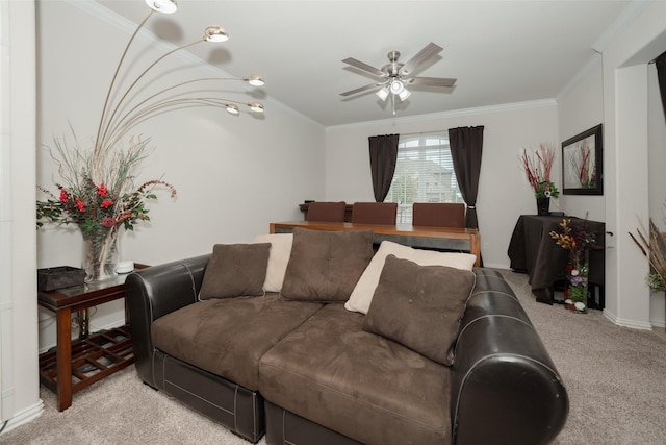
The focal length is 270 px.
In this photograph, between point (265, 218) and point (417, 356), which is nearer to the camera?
point (417, 356)

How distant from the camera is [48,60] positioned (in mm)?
1884

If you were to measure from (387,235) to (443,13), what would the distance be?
1.91 meters

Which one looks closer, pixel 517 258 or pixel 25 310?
pixel 25 310

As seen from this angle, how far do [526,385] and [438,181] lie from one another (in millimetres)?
4298

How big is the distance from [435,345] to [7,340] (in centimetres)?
207

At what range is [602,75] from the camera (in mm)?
2736

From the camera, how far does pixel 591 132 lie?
2.90 m

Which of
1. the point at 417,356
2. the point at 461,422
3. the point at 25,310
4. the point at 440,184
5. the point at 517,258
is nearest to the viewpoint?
the point at 461,422

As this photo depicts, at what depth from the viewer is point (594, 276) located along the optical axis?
8.91 ft

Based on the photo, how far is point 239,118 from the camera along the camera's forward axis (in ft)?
11.4

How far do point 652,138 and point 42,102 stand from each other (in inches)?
192

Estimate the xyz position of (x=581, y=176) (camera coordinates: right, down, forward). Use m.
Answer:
(2.93, -0.54, 3.15)

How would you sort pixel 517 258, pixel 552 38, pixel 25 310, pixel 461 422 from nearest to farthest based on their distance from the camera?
pixel 461 422, pixel 25 310, pixel 552 38, pixel 517 258

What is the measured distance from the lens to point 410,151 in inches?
194

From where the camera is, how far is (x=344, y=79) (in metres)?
3.33

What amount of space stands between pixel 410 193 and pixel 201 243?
11.8 feet

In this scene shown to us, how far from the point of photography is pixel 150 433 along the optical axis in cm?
133

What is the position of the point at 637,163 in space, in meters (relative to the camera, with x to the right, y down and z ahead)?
(2.67, -0.52, 2.34)

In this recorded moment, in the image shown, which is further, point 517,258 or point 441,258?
point 517,258

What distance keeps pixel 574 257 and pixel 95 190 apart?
4.19 metres

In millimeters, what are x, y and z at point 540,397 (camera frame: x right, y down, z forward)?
(606, 510, 779)

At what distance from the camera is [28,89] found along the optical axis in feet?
4.57
